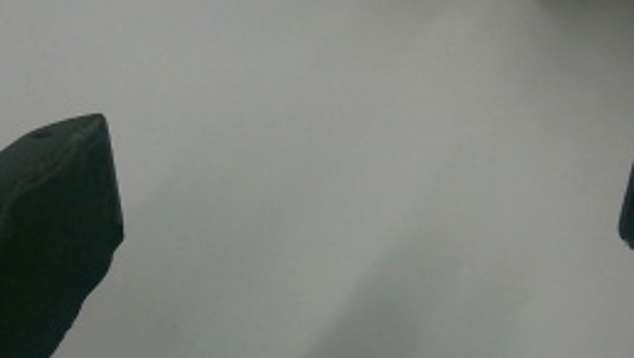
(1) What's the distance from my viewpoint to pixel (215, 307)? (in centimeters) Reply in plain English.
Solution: The range from the camera to pixel (215, 307) is 16.4 centimeters.
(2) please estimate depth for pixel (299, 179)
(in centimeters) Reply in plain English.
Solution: Pixel (299, 179) sits 19.3 centimeters from the camera.
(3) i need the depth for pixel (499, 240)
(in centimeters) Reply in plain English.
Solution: The camera sees pixel (499, 240) at a depth of 18.7 centimeters.
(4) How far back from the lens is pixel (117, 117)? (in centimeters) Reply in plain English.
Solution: Measured from the camera, pixel (117, 117) is 20.0 centimeters away.
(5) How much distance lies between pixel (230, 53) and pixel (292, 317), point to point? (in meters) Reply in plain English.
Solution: The real-world distance between pixel (230, 53) and pixel (292, 317) is approximately 0.116 meters.
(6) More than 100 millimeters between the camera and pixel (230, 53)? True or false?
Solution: true
